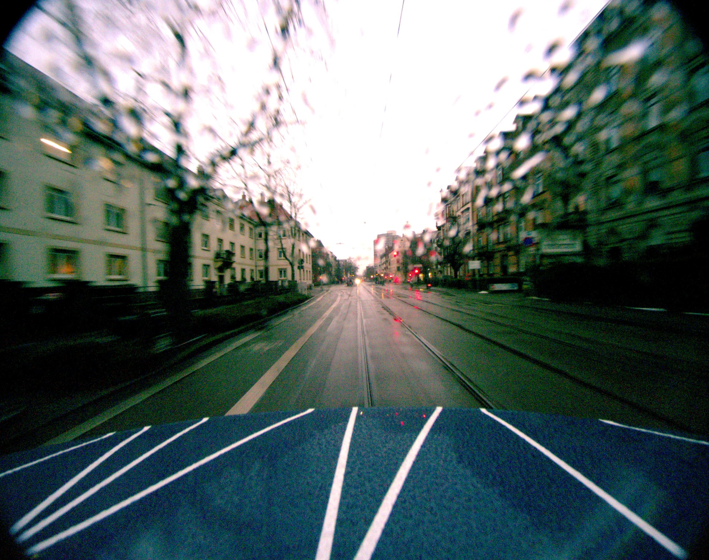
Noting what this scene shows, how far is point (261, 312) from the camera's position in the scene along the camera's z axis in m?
10.8

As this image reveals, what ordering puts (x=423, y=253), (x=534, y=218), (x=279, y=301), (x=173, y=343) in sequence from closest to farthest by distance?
(x=173, y=343)
(x=279, y=301)
(x=534, y=218)
(x=423, y=253)

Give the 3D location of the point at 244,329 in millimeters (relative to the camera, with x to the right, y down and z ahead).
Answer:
(-3818, 1617, 8553)

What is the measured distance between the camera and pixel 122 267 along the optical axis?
15.9m

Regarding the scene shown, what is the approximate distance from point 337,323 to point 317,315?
2.61 meters

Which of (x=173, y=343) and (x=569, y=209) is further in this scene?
(x=569, y=209)

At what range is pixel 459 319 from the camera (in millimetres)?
9944

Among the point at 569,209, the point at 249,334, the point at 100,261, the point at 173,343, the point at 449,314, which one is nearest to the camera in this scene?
the point at 173,343

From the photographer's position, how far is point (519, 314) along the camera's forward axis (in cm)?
1118

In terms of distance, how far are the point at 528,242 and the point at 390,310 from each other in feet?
26.6

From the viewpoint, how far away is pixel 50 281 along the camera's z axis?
12.0 metres

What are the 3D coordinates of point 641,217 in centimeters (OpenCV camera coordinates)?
(1728, -393, 1509)

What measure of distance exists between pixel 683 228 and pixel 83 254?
3201 cm

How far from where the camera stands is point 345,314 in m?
12.0

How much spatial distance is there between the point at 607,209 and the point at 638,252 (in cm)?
354

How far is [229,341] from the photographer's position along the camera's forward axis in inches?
285

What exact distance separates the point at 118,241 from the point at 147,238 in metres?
2.25

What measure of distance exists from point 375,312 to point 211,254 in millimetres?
20451

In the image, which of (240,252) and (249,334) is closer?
(249,334)

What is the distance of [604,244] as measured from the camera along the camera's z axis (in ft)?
56.3

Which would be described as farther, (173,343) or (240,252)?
(240,252)

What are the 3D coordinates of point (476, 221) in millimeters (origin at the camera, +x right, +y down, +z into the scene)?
(17381, -8862, 35803)

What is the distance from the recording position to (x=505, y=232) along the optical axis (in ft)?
95.1
